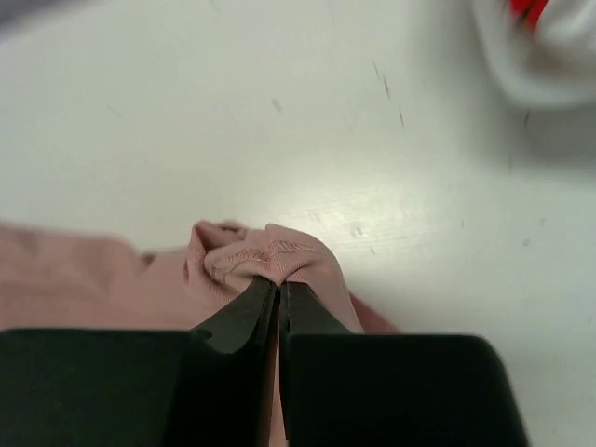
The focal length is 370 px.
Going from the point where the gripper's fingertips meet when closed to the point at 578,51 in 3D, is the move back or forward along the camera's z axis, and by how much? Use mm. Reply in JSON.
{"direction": "forward", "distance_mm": 37}

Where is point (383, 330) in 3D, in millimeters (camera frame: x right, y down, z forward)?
(77, 91, 328)

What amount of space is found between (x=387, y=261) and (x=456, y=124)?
14.4 cm

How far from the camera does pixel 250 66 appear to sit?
0.410 meters

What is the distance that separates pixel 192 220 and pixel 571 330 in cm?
36.5

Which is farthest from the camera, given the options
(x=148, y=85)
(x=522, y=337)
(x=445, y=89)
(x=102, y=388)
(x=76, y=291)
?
(x=148, y=85)

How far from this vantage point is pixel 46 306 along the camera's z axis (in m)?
0.404

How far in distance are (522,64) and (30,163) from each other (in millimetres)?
562

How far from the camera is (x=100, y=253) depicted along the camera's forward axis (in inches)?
16.39

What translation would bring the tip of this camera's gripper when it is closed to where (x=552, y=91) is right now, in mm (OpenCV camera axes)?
(171, -106, 84)

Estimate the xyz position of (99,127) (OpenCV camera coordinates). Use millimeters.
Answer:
(-253, -129, 458)

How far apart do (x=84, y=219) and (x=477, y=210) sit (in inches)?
17.15

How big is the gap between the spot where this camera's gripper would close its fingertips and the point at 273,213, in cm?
22.9

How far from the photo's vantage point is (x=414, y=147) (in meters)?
0.347

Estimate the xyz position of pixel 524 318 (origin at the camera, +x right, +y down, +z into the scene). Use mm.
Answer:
(189, 74, 301)

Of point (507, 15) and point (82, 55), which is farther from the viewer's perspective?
point (82, 55)

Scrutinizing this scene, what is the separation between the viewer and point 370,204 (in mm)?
350

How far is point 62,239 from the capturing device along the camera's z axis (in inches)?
17.17

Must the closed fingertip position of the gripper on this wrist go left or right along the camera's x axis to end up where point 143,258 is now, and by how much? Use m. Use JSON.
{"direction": "left", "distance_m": 0.166}

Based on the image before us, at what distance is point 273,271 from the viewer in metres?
0.127

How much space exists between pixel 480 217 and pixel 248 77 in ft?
0.931

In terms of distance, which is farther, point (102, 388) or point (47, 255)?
point (47, 255)

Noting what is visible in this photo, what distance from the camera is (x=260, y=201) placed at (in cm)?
38.1

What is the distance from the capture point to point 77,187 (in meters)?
0.450

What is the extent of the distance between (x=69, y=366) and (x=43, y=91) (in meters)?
0.605

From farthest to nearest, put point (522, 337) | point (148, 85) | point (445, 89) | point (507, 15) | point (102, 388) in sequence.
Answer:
point (148, 85), point (445, 89), point (522, 337), point (507, 15), point (102, 388)
